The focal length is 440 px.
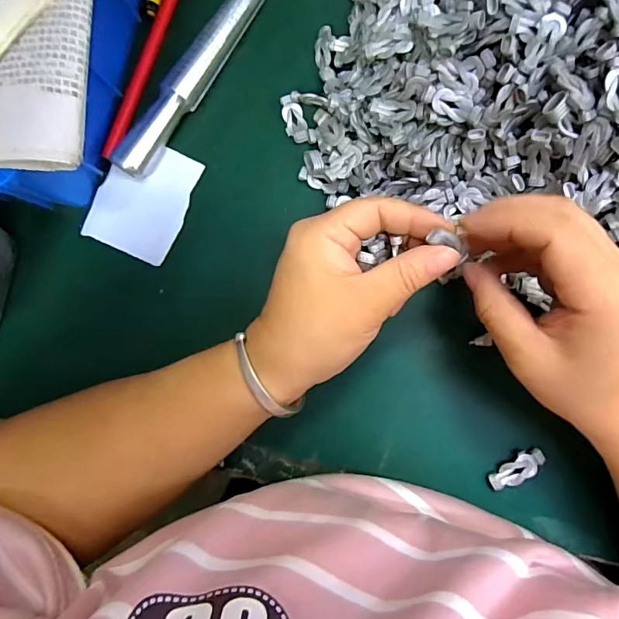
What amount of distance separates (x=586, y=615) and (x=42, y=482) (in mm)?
256

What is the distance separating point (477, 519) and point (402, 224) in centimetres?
18.6

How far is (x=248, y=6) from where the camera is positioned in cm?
28.3

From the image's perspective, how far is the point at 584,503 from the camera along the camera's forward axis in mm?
269

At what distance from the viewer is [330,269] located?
0.682ft

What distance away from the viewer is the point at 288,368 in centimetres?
21.5

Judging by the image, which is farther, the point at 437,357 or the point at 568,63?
the point at 437,357

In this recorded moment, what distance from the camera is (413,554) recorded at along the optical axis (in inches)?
8.31

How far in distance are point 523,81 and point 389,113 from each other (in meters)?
0.07

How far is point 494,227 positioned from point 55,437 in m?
0.24

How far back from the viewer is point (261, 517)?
0.21 meters

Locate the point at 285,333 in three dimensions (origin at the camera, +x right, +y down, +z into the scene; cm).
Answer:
(-1.0, 1.0, 21.1)

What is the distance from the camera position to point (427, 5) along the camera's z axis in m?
0.23

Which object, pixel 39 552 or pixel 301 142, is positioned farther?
pixel 301 142

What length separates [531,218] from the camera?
17.8 cm

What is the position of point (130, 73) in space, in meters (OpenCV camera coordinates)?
(-0.120, -0.161, 0.295)

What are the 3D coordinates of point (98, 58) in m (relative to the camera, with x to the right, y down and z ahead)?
(-0.128, -0.155, 0.268)

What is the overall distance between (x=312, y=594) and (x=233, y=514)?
5.2 centimetres

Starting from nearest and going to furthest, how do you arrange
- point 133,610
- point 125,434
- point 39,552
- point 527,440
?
point 133,610
point 39,552
point 125,434
point 527,440

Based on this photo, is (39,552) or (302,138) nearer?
(39,552)

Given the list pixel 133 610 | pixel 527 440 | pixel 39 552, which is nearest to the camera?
pixel 133 610

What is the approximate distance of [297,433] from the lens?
0.29 meters

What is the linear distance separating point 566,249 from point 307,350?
0.12 meters
